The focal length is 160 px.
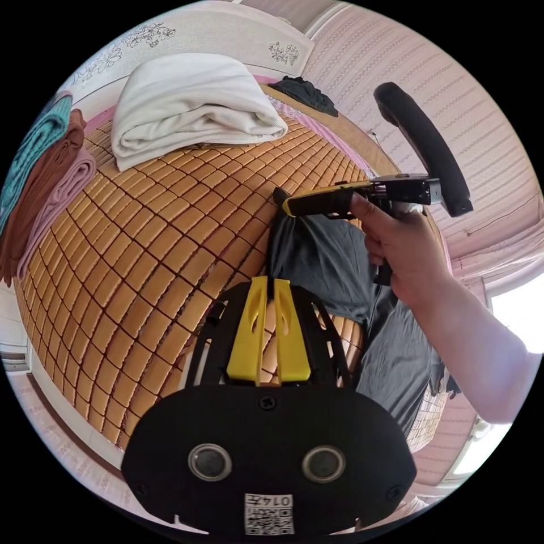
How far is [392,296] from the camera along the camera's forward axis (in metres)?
0.29

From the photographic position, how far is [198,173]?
0.19 metres

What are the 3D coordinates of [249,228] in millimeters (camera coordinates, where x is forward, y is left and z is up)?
(198, 31, 64)

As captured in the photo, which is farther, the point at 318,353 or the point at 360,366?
the point at 360,366

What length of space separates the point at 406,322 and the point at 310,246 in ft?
1.11

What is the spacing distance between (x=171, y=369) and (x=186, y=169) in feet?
0.86

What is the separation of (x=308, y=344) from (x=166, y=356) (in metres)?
0.14

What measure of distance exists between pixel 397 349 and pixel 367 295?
0.571ft

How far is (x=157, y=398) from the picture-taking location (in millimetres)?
108

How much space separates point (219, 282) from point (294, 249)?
0.11m

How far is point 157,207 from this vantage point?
15.6 cm

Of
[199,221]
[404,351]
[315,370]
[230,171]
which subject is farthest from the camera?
[404,351]

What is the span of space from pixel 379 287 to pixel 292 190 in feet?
0.83

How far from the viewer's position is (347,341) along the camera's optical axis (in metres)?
0.21

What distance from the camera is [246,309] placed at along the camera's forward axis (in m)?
0.09

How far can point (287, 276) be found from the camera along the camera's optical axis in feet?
0.67

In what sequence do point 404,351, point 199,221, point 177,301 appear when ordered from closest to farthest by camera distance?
point 177,301
point 199,221
point 404,351

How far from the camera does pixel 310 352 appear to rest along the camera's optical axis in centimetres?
6.9

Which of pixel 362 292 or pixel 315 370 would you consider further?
pixel 362 292

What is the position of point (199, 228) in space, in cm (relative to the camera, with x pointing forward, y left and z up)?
(17.2, 8.6, 5.9)

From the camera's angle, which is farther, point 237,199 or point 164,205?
point 237,199

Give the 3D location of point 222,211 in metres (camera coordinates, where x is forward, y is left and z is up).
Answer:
(0.190, 0.065, 0.085)

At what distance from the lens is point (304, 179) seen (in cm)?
27.5
